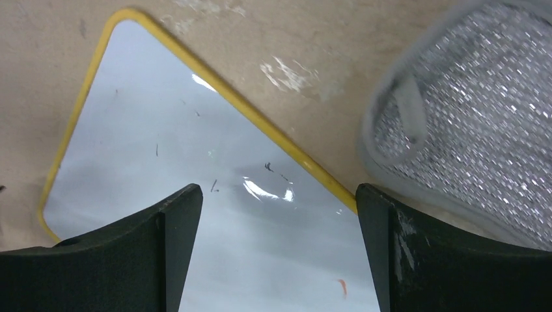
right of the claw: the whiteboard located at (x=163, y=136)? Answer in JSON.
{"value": false}
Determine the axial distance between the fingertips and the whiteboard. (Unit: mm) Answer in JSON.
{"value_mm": 52}
